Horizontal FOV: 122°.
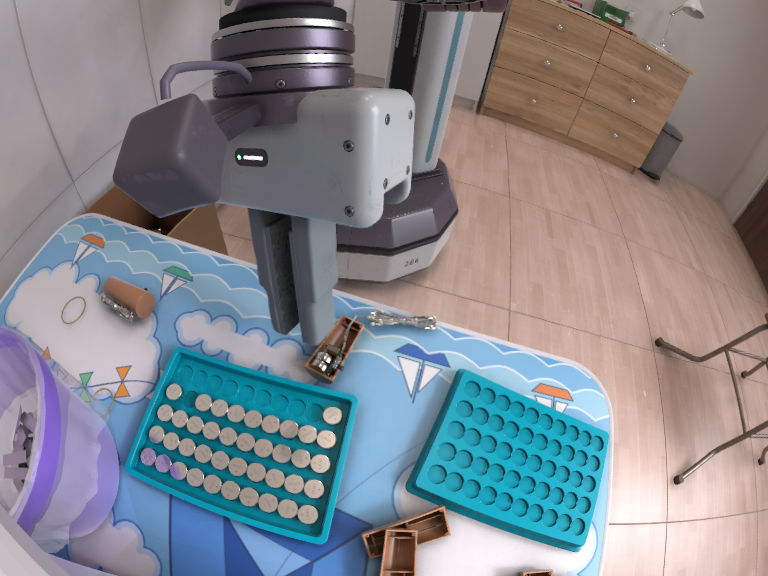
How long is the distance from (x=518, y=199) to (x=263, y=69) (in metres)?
1.476

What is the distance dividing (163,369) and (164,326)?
3.6 cm

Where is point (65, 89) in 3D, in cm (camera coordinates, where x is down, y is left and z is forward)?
(-38.7, 62.2, 42.9)

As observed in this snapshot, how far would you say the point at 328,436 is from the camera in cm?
20.3

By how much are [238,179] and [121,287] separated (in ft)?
0.567

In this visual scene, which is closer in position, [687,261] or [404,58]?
[404,58]

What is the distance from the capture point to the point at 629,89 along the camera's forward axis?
1.453 meters

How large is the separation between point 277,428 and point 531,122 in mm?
2183

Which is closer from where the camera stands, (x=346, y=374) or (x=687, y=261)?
(x=346, y=374)

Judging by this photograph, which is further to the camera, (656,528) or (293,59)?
(656,528)

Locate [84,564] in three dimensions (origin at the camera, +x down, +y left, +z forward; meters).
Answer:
(0.176, 0.191, 0.122)

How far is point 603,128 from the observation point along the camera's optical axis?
1688mm

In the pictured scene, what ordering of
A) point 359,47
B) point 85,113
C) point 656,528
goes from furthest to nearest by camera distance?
1. point 359,47
2. point 656,528
3. point 85,113

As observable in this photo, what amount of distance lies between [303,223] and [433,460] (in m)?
0.154

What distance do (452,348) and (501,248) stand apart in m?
1.039

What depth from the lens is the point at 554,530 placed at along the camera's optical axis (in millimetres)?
174

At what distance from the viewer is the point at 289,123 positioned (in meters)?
0.119

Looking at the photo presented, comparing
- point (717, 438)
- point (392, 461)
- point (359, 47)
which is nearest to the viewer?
point (392, 461)

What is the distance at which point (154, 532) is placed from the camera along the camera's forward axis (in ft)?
0.497

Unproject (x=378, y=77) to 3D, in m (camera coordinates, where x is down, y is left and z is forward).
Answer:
(-1.284, 0.034, 1.944)

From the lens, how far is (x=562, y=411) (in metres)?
0.236

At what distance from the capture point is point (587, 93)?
157.5 cm

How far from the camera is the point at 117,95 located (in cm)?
57.1
